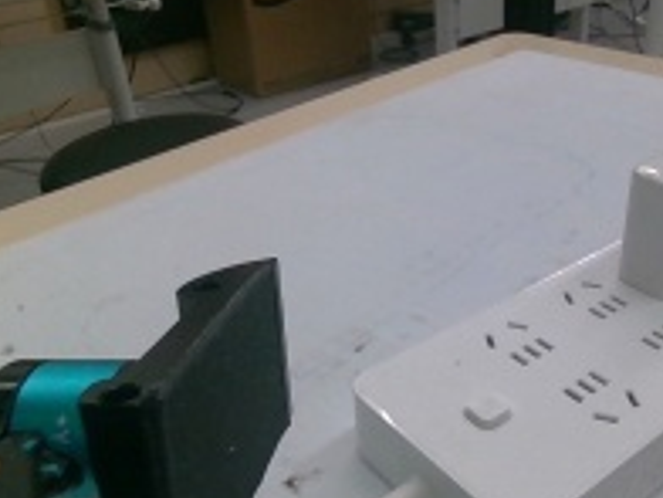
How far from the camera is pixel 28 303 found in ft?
1.23

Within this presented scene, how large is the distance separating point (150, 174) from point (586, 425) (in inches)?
14.54

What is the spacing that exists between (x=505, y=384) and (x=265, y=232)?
0.669 ft

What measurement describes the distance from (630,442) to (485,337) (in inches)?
2.69

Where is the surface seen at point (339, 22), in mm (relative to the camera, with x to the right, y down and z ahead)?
(45, -844, 2848)

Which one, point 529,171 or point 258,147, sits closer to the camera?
point 529,171

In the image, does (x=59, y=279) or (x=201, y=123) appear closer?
(x=59, y=279)

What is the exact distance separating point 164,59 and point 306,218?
246.1cm

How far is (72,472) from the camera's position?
8.2 centimetres

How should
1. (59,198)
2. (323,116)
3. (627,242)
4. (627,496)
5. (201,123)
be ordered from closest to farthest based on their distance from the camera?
(627,496) → (627,242) → (59,198) → (323,116) → (201,123)

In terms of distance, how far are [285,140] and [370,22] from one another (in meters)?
2.55

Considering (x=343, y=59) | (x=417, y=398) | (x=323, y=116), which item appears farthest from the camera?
(x=343, y=59)

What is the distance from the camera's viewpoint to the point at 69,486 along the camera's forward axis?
8.2 centimetres

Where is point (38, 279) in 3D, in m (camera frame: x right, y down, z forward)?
(-0.140, 0.016, 0.392)

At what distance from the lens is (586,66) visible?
0.63 m

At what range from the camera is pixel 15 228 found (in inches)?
17.91

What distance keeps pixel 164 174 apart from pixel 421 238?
197 mm

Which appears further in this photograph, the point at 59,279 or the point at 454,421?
the point at 59,279

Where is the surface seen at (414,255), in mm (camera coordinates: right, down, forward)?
(43, 4, 375)

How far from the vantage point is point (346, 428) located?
0.893 ft

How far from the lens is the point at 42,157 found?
2349 millimetres

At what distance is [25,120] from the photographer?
2.52 meters

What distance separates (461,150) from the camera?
1.603 ft
